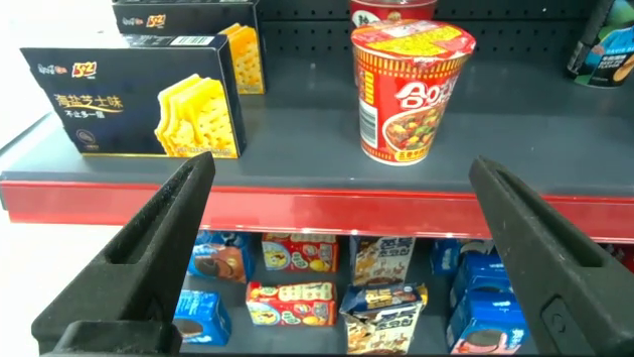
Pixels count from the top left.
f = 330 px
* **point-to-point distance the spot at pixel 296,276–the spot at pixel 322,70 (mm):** 403
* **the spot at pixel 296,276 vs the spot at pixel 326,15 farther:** spot at pixel 296,276
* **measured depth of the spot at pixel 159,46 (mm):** 252
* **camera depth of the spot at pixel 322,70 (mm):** 470
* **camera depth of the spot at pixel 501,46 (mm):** 482
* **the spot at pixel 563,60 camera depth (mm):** 487
